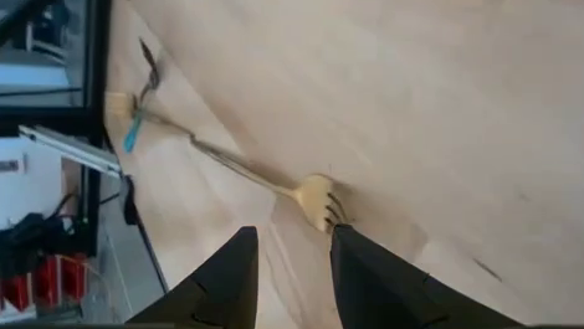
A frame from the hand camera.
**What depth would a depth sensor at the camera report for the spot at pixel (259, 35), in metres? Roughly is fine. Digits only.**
0.21

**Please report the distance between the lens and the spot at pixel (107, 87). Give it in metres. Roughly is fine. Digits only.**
0.54

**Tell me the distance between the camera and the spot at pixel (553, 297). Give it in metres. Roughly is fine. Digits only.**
0.11

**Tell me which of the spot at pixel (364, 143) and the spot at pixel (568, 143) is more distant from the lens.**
spot at pixel (364, 143)

